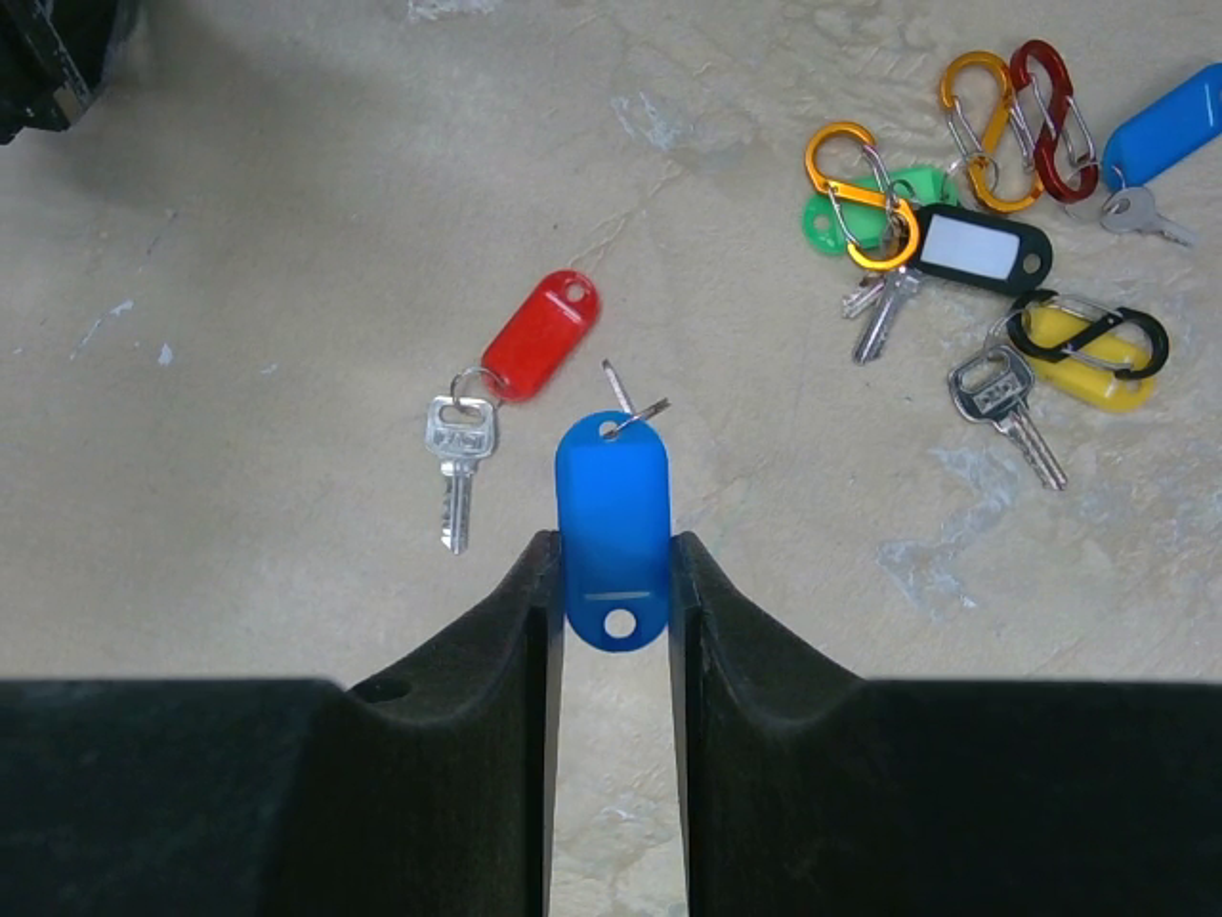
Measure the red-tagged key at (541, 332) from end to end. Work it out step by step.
True size ≈ 4.9 cm
Edges: (493, 393), (587, 277)
Apparent size = sqrt((587 - 493)^2 + (393 - 277)^2) = 149 px
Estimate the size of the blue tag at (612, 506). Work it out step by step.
True size ≈ 4.7 cm
Edges: (608, 411), (620, 650)
Apparent size = sqrt((620 - 608)^2 + (650 - 411)^2) = 239 px
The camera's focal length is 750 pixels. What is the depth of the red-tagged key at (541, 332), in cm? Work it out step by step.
Depth = focal length * true size / apparent size = 750 * 4.9 / 149 = 24.7 cm
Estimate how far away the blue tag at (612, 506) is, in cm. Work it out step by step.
Depth = focal length * true size / apparent size = 750 * 4.7 / 239 = 14.7 cm
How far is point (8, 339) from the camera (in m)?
0.259
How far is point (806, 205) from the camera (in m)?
0.242
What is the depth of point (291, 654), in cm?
26.5
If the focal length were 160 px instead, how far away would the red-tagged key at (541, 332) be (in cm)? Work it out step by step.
Depth = focal length * true size / apparent size = 160 * 4.9 / 149 = 5.3 cm
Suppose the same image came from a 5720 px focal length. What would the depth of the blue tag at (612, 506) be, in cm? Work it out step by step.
Depth = focal length * true size / apparent size = 5720 * 4.7 / 239 = 112.5 cm
